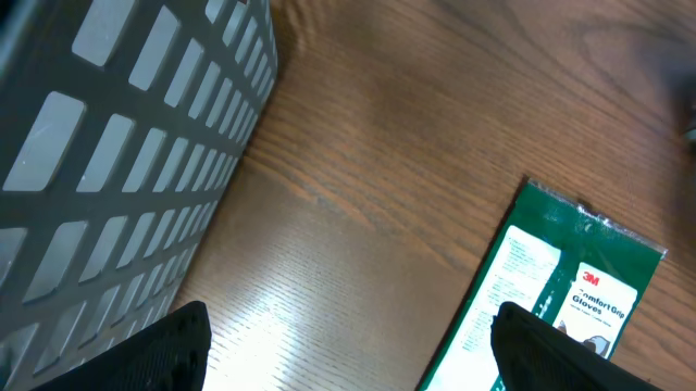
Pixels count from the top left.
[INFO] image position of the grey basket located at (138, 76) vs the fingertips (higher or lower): Higher.
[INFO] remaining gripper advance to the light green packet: 0.184 meters.
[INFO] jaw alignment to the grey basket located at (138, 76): Left 0.066 meters and up 0.058 meters.
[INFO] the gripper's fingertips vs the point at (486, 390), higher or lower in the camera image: Higher.
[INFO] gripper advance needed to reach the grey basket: 0.044 meters.
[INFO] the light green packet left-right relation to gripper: Right.
